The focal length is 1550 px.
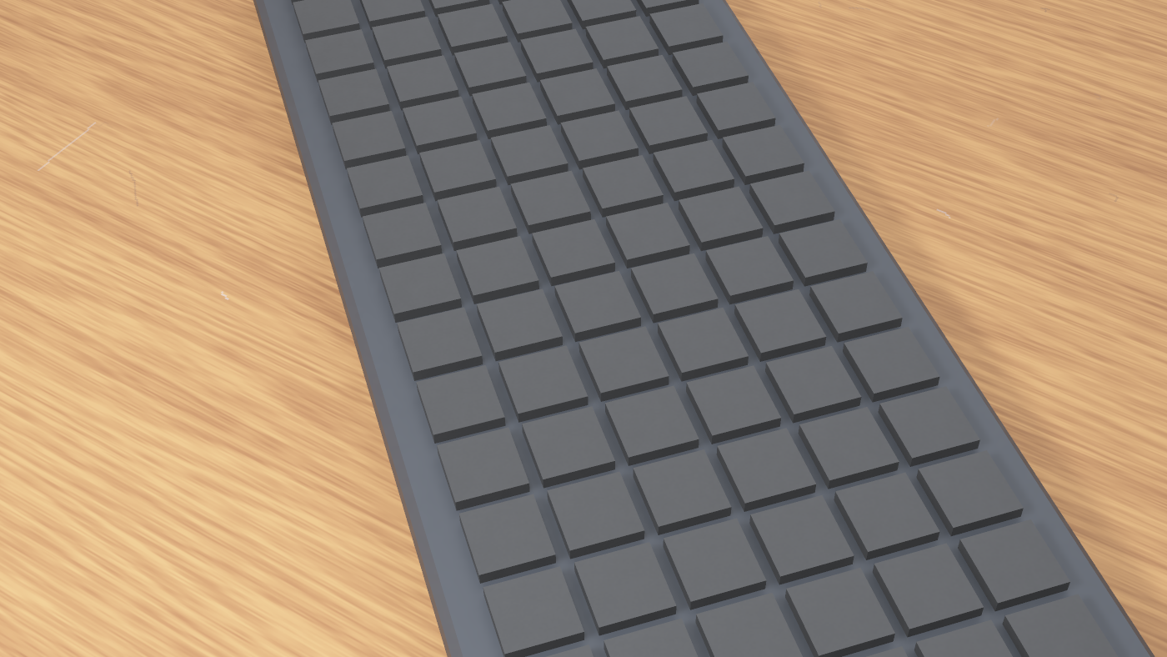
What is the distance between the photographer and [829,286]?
36.5 cm

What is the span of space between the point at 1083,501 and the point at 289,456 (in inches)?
6.99

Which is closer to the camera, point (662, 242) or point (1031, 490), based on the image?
point (1031, 490)

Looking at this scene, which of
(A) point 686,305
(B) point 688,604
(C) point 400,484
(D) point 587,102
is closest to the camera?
(B) point 688,604

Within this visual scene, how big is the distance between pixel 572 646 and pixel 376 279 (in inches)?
4.41

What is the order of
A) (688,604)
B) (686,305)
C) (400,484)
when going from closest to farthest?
(688,604), (400,484), (686,305)

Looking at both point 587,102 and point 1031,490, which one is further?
point 587,102

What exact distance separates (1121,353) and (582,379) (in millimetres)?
131

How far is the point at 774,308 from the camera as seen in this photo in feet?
1.181

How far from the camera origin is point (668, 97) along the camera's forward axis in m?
0.416

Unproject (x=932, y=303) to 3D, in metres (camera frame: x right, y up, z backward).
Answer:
(0.086, 0.006, -0.384)

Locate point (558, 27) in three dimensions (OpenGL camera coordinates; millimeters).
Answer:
(-7, 85, -436)

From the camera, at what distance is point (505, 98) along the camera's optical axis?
41.4cm

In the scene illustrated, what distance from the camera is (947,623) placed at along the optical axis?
0.997ft

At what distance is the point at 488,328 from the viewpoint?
14.04 inches

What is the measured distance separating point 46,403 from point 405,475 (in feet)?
0.312

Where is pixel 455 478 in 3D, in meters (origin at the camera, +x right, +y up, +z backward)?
(-0.027, -0.032, -0.327)

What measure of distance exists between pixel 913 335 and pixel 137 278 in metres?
0.193

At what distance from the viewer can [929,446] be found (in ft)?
1.088

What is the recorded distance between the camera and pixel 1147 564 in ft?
1.084

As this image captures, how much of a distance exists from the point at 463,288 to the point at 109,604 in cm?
10.7

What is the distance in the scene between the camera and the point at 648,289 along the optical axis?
0.365 metres
